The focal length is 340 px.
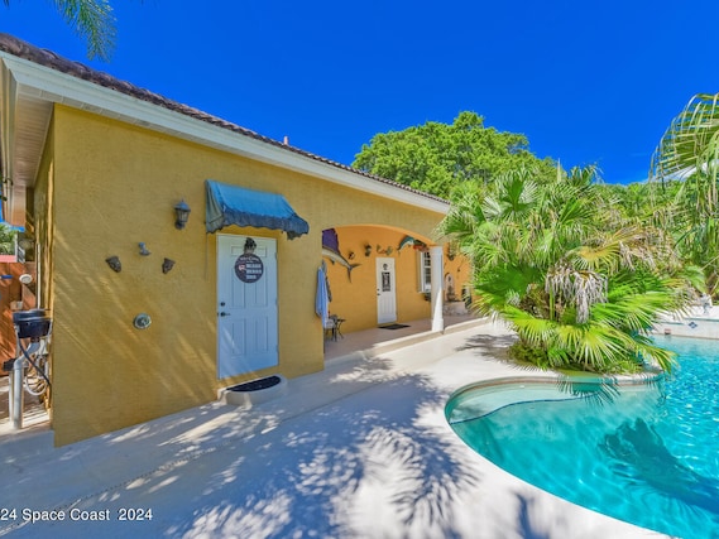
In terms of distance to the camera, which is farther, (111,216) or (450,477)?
(111,216)

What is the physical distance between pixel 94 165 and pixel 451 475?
7320 mm

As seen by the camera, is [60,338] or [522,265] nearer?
[60,338]

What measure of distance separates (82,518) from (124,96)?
235 inches

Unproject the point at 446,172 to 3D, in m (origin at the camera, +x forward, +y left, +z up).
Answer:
(29.37, -7.58, 8.40)

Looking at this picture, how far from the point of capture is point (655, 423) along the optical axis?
7.03 metres

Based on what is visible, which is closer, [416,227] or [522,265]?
[522,265]

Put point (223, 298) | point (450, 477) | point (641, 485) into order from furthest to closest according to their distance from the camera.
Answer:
1. point (223, 298)
2. point (641, 485)
3. point (450, 477)

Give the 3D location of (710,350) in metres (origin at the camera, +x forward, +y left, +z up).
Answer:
(13.02, -13.88, -3.19)

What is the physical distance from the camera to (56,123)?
557 cm

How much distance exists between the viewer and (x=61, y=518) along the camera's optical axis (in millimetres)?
3973

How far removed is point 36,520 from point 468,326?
15.2 meters

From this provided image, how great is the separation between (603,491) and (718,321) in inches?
649

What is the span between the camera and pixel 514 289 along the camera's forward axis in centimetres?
952

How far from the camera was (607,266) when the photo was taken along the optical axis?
864 cm

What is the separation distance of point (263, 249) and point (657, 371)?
11.1m

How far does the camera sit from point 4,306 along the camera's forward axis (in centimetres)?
921

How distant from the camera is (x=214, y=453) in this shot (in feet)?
17.2

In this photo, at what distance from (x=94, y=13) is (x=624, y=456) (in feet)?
41.8

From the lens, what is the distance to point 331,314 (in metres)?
13.9

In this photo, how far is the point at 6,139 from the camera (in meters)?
7.13

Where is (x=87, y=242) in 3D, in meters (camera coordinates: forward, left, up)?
(5.84, 4.45, 0.44)

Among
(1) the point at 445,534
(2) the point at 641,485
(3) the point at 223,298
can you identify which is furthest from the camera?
(3) the point at 223,298
